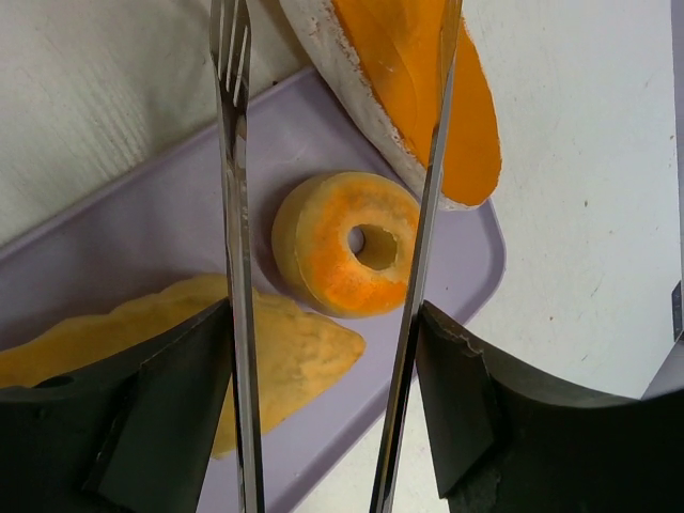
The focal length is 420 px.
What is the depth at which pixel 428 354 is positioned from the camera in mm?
125

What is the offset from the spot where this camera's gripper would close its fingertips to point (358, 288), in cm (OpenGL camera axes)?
(1.5, 0.3, -7.9)

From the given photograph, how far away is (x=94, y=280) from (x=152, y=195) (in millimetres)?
47

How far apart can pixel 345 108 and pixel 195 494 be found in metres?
0.19

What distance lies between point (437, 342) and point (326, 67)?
0.15m

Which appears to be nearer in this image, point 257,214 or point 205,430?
point 205,430

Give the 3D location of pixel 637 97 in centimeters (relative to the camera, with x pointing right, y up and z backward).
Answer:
(32.2, 18.0, -45.1)

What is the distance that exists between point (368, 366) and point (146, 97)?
0.697 ft

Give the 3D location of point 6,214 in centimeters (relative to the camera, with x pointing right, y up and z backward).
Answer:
(-13.8, 2.0, -17.0)

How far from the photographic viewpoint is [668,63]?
1.563ft

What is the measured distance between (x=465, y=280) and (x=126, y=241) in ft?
0.81

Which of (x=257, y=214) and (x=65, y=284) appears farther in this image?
(x=257, y=214)

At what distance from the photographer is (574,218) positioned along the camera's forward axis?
1.391 feet

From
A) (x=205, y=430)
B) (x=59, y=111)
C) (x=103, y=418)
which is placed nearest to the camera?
(x=103, y=418)

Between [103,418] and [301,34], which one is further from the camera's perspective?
[301,34]

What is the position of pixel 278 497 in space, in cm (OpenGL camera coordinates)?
(-4.2, -15.5, -27.4)

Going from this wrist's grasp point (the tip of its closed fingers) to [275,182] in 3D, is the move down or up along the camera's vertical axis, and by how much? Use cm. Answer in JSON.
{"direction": "up", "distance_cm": 6.1}

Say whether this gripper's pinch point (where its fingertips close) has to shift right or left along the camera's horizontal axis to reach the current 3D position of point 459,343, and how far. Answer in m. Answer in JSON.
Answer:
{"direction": "right", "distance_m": 0.034}

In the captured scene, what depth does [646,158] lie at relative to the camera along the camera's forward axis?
49.0 cm

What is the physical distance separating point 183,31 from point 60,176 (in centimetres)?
8.7

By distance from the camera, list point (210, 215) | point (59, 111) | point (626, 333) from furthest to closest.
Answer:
point (626, 333) → point (210, 215) → point (59, 111)

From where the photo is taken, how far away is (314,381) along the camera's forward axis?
0.658ft

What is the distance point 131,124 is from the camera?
190 mm

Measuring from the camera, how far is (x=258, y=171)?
0.22m

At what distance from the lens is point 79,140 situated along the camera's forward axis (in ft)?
0.59

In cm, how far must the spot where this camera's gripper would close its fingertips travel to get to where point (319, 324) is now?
5.4

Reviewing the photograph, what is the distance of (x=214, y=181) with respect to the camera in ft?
0.69
